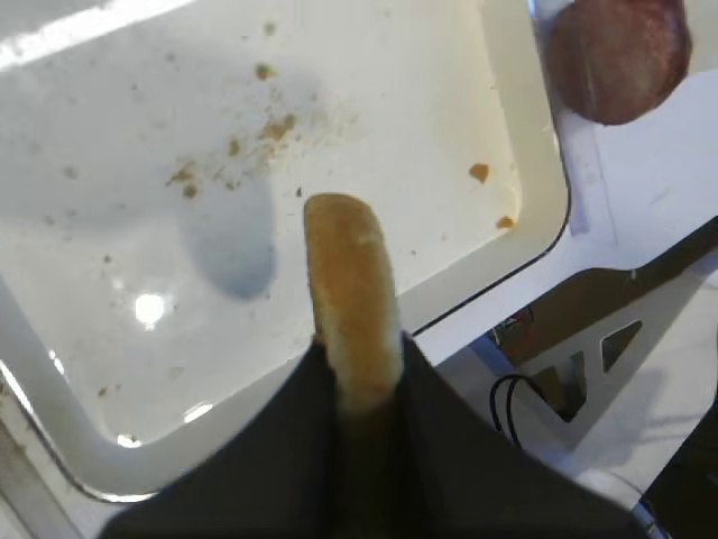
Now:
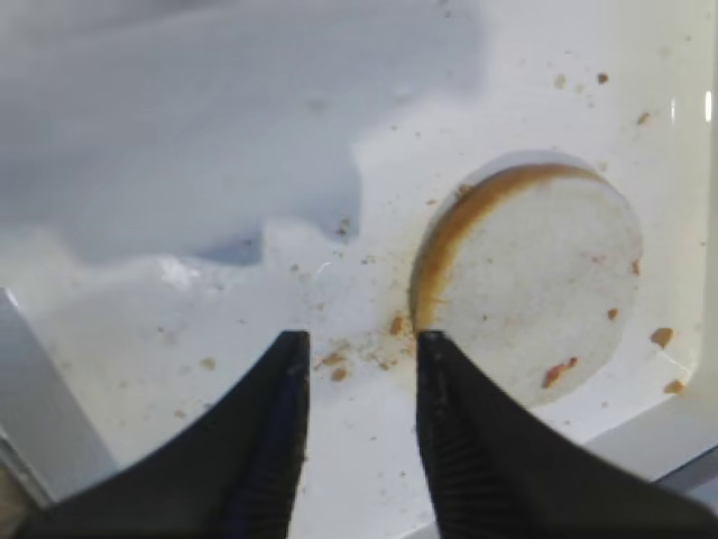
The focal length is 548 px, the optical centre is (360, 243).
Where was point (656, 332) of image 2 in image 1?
[474, 167]
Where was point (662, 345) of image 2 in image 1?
[481, 180]
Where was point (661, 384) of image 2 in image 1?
[493, 220]
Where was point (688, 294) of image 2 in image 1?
[493, 134]
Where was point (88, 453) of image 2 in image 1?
out of view
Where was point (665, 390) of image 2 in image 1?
[498, 225]
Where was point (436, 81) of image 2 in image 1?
out of view
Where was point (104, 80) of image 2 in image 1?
out of view
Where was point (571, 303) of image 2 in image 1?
[387, 133]
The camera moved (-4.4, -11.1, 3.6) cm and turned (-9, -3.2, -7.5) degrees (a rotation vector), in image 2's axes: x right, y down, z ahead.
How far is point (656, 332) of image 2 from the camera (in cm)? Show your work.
Same point in image 1: (474, 167)
Lens distortion: small
Without the rotation = (474, 167) rotated by (9, 3.2, 7.5) degrees = (526, 94)
Shift in y = 94 − 332 = -238 px
Pixels from centre = 94 − 243 = -149 px
Depth = (focal length × move down − pixels from centre × move ahead) / shift = (548 × (-11.1) − (-149) × 3.6) / (-238) = (-6082.8 − (-536.4)) / (-238) = -5546.4 / (-238) = 23.3 cm
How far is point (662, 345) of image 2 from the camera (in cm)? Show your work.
Same point in image 1: (481, 180)
Lens distortion: small
Without the rotation = (481, 180) rotated by (9, 3.2, 7.5) degrees = (531, 108)
Shift in y = 108 − 345 = -237 px
Pixels from centre = 108 − 243 = -135 px
Depth = (focal length × move down − pixels from centre × move ahead) / shift = (548 × (-11.1) − (-135) × 3.6) / (-237) = (-6082.8 − (-486)) / (-237) = -5596.8 / (-237) = 23.6 cm
